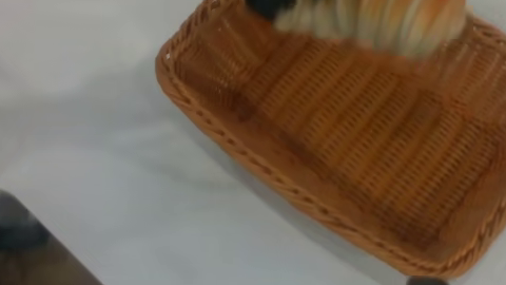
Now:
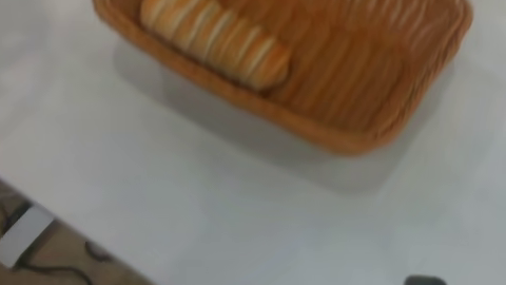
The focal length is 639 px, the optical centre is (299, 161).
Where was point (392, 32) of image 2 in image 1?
[489, 107]
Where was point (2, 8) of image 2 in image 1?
[74, 43]
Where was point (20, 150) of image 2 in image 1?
[78, 207]
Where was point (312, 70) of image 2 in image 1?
[390, 143]
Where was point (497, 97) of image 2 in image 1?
out of view
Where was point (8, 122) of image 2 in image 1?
[69, 175]
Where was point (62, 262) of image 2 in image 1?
hidden
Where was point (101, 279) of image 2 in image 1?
hidden
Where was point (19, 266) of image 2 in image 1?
hidden
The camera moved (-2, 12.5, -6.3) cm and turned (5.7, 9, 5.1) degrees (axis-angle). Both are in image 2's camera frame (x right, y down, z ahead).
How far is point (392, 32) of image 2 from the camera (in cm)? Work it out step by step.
Match in image 1: (489, 107)
Lens distortion: small
With the camera's turn undone = (489, 107) rotated by (-5.7, -9, -5.1) degrees = (381, 160)
Parallax in y = 160 - 32 = 128 px
Pixels from centre = 160 - 161 = -1 px
Depth = (focal length · move down - pixels from centre · move ahead) / parallax = (639 · 12.5 - (-1) · (-6.3)) / 128 = (7987.5 - 6.3) / 128 = 7981.2 / 128 = 62.4 cm
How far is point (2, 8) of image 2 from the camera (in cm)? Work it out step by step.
Match in image 1: (74, 43)
Lens distortion: small
With the camera's turn undone = (74, 43) rotated by (-5.7, -9, -5.1) degrees = (-50, 128)
Parallax in y = 128 - 8 = 120 px
Pixels from centre = 128 - 161 = -33 px
Depth = (focal length · move down - pixels from centre · move ahead) / parallax = (639 · 12.5 - (-33) · (-6.3)) / 120 = (7987.5 - 207.9) / 120 = 7779.6 / 120 = 64.8 cm
